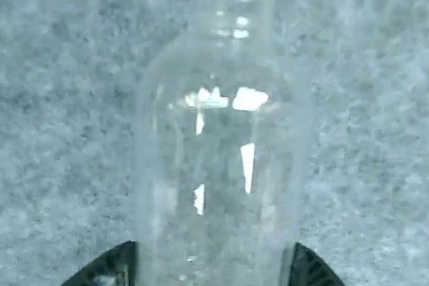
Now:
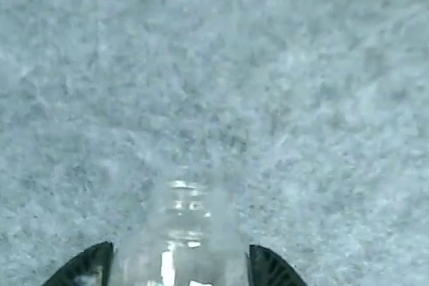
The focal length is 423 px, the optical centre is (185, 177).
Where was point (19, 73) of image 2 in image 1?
out of view
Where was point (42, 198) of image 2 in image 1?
[76, 47]
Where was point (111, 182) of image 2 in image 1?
[150, 19]
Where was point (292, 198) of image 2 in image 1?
[347, 21]
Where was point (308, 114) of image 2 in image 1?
out of view
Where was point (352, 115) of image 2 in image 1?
out of view
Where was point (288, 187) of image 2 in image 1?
[343, 7]
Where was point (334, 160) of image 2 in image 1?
out of view
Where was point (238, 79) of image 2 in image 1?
out of view
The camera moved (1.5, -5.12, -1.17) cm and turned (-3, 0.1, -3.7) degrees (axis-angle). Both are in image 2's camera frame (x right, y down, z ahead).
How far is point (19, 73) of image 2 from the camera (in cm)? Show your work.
Match in image 1: out of view, so can't triangulate
Estimated depth ≈ 11.3 cm
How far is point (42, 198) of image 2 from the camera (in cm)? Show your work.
Match in image 1: (76, 47)
Lens distortion: small
Corrected for the turn = (76, 47) rotated by (3, -0.1, 3.7) degrees = (83, 15)
Shift in y = 15 - 198 = -183 px
Pixels from centre = 15 - 177 = -162 px
Depth = (focal length * move down - pixels from centre * move ahead) / shift = (423 * (-5.12) - (-162) * (-1.17)) / (-183) = (-2165.76 - 189.54) / (-183) = -2355.3 / (-183) = 12.9 cm
